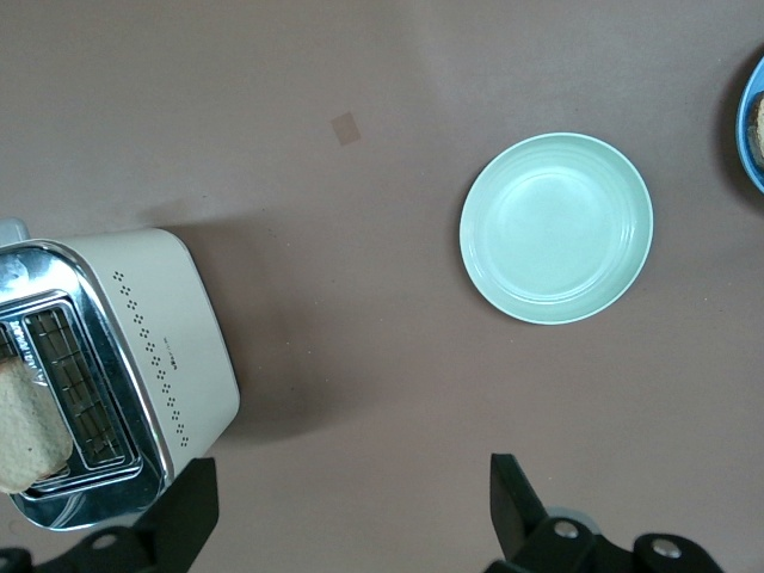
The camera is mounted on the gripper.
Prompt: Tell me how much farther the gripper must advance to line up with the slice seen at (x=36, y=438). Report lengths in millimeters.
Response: Approximately 208 millimeters.

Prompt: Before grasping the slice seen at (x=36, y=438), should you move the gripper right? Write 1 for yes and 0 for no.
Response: 0

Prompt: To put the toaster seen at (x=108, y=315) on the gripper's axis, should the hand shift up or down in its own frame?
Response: It's up.

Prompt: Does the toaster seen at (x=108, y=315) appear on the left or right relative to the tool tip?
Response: I'm going with left.

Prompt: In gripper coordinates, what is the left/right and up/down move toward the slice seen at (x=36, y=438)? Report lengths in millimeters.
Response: Shift 279 millimeters to the left and 78 millimeters down.

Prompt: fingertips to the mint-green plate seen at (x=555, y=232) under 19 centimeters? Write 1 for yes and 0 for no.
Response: 0

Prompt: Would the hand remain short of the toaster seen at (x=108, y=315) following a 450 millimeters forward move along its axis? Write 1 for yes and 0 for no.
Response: 0

